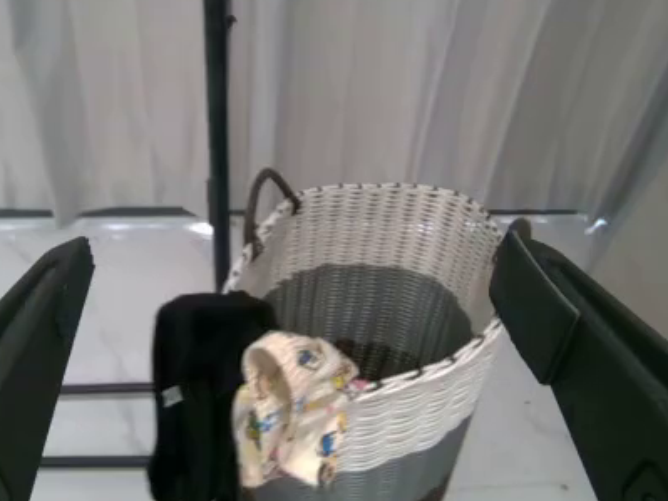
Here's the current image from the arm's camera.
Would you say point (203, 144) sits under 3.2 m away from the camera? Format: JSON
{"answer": true}
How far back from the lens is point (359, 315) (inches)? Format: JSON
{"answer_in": 37.1}
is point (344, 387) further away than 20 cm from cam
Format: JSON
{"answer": true}
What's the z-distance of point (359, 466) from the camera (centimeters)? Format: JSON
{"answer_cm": 56.1}
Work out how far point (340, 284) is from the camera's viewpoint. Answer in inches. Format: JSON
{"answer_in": 35.6}
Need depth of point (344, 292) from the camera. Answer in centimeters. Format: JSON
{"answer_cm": 91.4}
